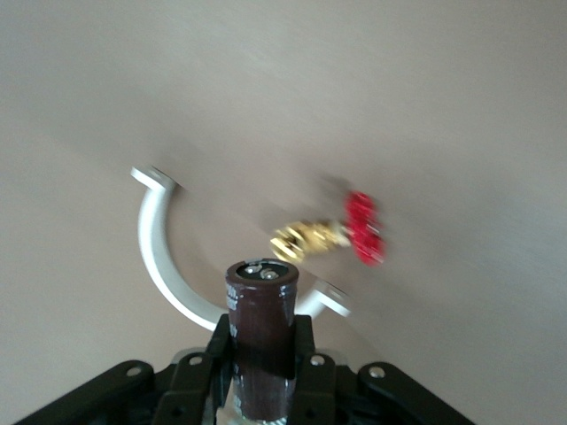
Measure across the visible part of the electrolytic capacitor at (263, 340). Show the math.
Physical span ≈ 2.4 cm
Edge pixels: (233, 340), (293, 340)
Apparent span = 293 − 233 = 60 px
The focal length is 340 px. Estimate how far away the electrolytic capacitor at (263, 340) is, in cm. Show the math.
Depth = focal length × physical span / apparent span = 340 × 2.4 / 60 = 13.6 cm
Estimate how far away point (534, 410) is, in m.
0.28
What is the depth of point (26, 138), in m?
0.31
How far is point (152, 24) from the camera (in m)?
0.26
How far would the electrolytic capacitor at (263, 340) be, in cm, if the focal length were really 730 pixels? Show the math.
Depth = focal length × physical span / apparent span = 730 × 2.4 / 60 = 29.2 cm
